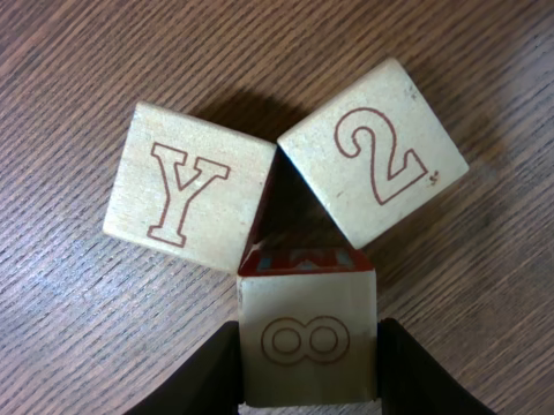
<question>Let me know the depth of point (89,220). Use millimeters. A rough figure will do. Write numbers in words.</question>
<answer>One hundred fourteen millimetres.</answer>
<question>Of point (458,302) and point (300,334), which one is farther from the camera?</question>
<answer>Point (458,302).</answer>
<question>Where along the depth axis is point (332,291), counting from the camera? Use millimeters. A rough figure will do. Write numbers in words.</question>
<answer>Eighty-two millimetres.</answer>
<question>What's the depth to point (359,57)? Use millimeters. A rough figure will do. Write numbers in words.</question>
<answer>One hundred three millimetres.</answer>
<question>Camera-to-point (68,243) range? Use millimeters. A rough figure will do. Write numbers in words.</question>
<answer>One hundred fifteen millimetres.</answer>
